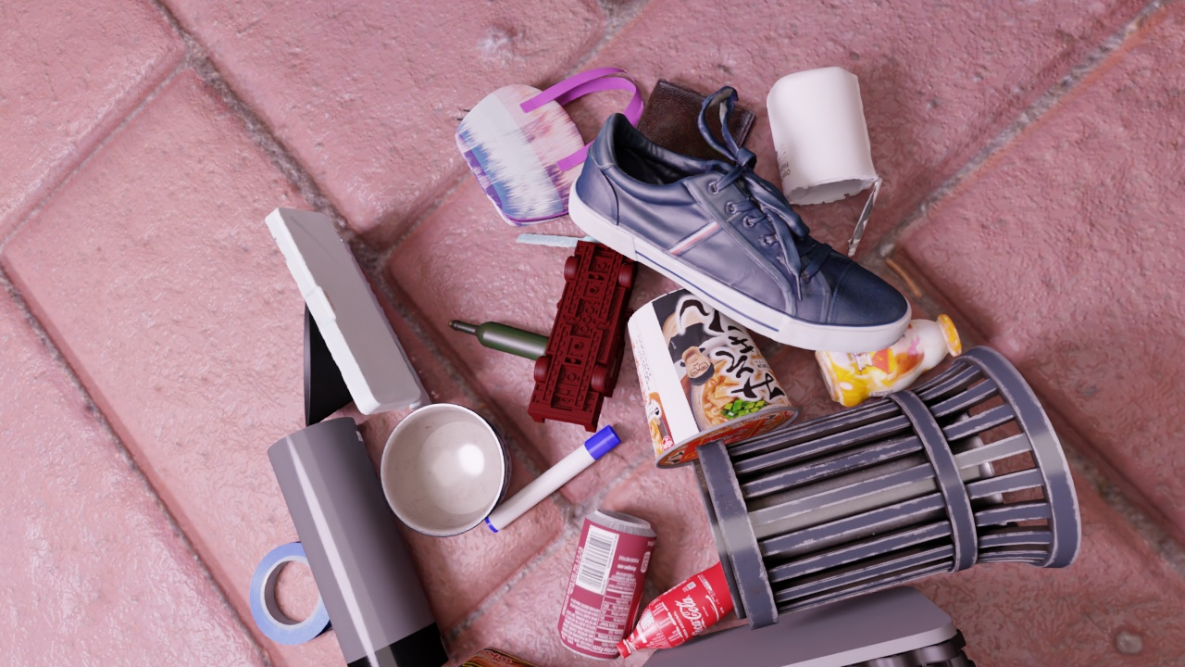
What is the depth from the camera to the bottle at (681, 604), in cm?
70.0
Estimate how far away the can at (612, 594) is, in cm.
72.2
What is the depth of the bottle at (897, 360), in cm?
69.4
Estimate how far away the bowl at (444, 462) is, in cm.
76.5
